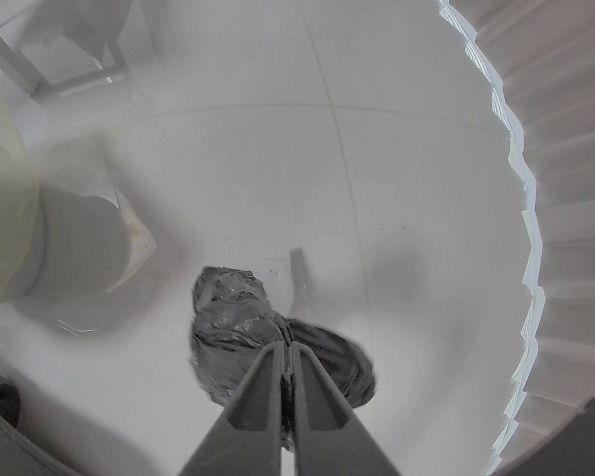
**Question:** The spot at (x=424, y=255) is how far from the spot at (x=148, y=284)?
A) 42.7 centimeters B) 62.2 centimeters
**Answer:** A

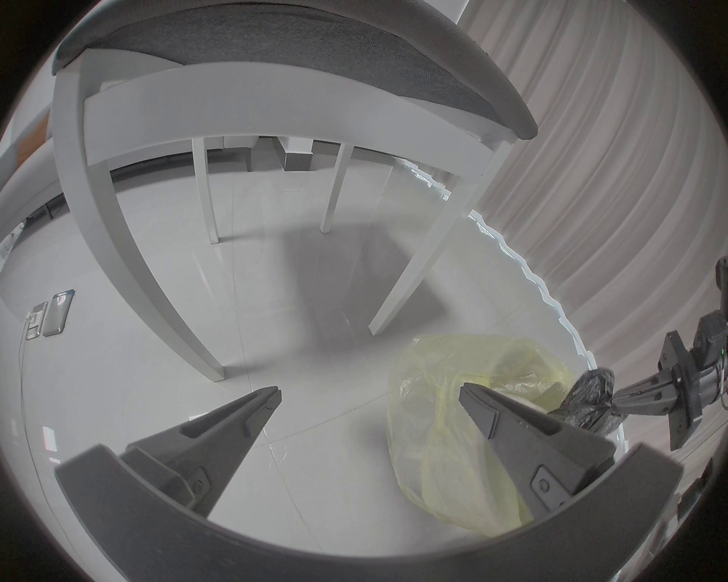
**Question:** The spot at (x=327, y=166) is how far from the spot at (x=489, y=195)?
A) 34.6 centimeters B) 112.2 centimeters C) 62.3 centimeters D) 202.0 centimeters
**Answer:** B

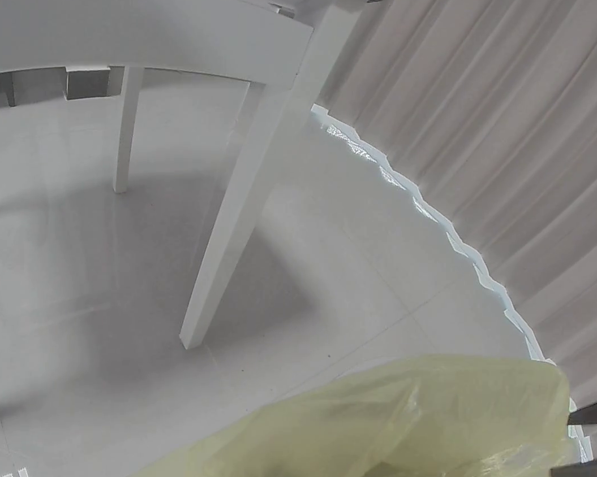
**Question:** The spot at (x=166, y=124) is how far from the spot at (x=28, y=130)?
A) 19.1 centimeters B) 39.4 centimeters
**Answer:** B

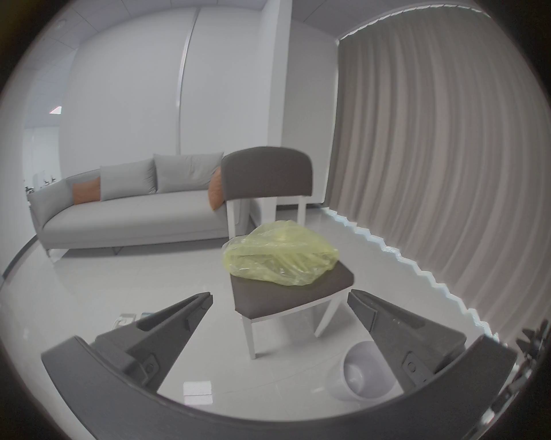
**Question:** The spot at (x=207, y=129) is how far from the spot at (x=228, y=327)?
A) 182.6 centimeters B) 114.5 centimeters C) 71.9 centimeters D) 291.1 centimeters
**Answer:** A

